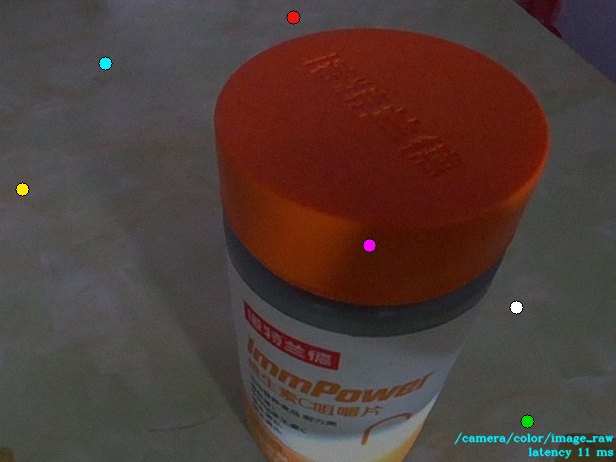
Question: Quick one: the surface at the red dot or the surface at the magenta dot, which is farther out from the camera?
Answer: Probably the surface at the red dot.

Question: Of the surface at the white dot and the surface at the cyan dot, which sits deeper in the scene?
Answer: My answer is the surface at the cyan dot.

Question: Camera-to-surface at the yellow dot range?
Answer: It's roughly 227 millimeters from the lens.

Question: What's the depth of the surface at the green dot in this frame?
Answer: The depth is 165 millimeters.

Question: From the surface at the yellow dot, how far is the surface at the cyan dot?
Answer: About 105 millimeters apart.

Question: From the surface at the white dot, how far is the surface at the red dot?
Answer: Close to 236 millimeters.

